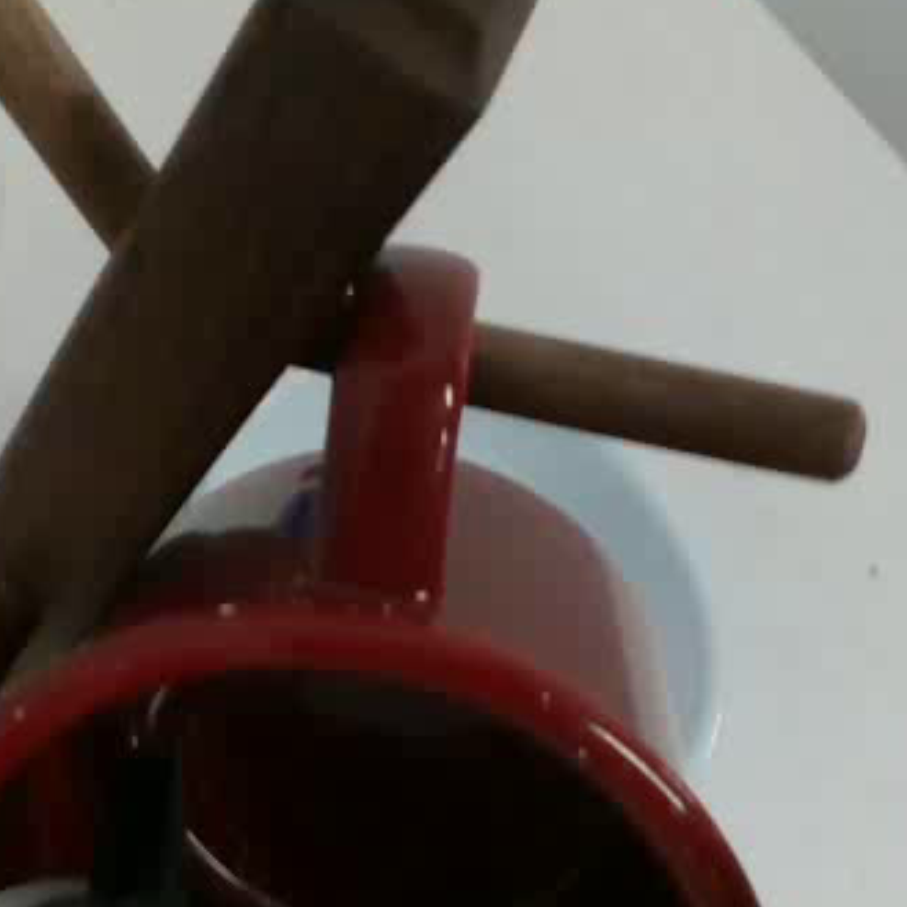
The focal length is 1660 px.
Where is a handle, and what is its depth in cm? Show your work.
Position in the image: (401, 376)
Edges: (329, 416), (457, 433)
Size in the image = √((457 − 329)² + (433 − 416)²) = 129 px
Real size ≈ 1.4 cm
Distance from the camera = focal length × real size ÷ size in the image = 1660 × 1.4 ÷ 129 = 18.0 cm
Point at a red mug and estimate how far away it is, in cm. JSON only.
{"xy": [390, 663], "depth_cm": 16.3}
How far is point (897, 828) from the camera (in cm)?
61.5
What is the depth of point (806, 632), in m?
0.644
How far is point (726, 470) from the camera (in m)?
0.669
